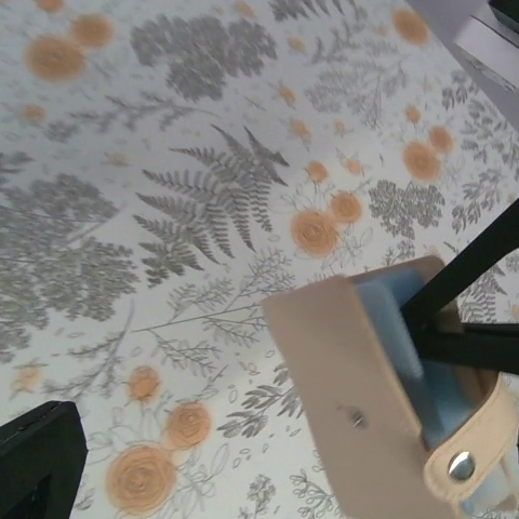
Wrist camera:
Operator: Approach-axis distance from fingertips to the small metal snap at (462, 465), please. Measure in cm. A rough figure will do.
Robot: 4 centimeters
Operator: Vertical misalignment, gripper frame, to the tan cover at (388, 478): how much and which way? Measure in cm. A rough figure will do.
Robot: Down 7 centimeters
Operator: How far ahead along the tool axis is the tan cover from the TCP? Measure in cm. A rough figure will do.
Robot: 5 centimeters
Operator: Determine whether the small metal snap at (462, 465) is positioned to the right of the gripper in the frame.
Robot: Yes
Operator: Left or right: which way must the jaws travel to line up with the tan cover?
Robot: Right
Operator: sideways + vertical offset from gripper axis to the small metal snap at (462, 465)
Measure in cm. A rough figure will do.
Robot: Right 5 centimeters / down 5 centimeters
